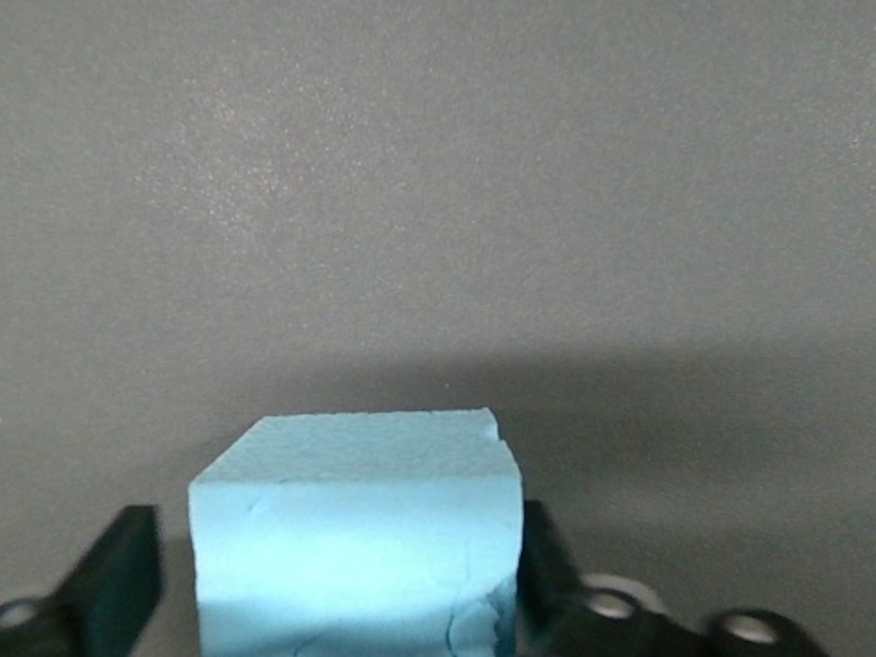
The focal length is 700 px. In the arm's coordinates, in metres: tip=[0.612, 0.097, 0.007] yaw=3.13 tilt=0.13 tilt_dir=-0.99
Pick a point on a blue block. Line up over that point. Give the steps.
Blue block: pixel (359, 564)
Spot straight below the gripper: (337, 556)
Gap right in the image ~ 0.011 m
Gap up in the image ~ 0.016 m
Image right, in the arm's axes = (cos(yaw), sin(yaw)) = (cos(3.13), sin(3.13)) = (-1.000, 0.012)
Image up, in the arm's axes = (-sin(yaw), cos(yaw)) = (-0.012, -1.000)
Move = gap right * image right + gap up * image up = 0.011 * (-1.000, 0.012) + 0.016 * (-0.012, -1.000) = (-0.011, -0.016) m
Target = tip + move = (0.612, 0.097) + (-0.011, -0.016) = (0.601, 0.081) m
Distance to move = sqrt((-0.011)**2 + (-0.016)**2) = 0.019 m
Already lined up (within 0.02 m)? 0.019 < 0.02, so yes
